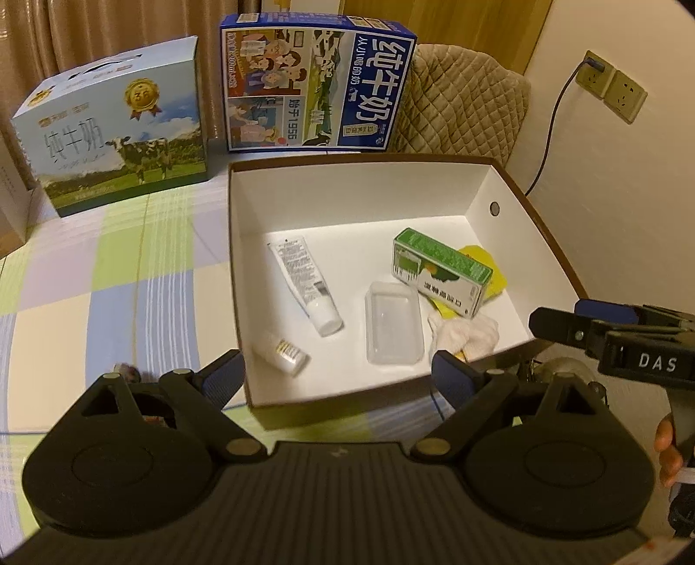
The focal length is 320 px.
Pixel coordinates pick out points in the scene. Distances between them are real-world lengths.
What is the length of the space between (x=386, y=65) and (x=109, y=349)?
1.740ft

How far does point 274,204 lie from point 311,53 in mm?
231

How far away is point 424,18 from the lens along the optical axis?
1.442 feet

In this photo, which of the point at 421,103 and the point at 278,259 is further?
the point at 421,103

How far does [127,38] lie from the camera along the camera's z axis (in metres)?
0.787

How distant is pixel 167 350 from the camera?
307 mm

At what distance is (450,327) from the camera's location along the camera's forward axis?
1.033ft

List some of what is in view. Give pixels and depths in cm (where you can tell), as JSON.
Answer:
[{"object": "white tube", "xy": [303, 278], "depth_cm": 36.5}, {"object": "yellow pouch", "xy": [498, 282]}, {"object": "clear plastic tray", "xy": [393, 322]}, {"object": "open box", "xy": [347, 196], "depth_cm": 38.9}, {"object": "tablecloth", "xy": [108, 283], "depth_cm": 33.6}, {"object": "small white bottle", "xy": [282, 350], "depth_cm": 30.6}]

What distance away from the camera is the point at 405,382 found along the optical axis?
0.693ft

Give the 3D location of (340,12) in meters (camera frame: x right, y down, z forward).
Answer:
(0.002, -0.435, 0.405)

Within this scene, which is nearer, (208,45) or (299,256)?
(299,256)

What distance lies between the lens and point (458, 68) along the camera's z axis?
1.672 ft

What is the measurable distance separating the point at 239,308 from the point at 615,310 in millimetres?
283

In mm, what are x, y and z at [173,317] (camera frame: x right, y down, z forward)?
(-187, 46, 330)

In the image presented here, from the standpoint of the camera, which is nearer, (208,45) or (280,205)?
(280,205)

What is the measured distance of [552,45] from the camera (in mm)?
492

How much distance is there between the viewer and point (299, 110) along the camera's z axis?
45.5 centimetres

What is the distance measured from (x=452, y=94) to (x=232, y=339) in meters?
0.591
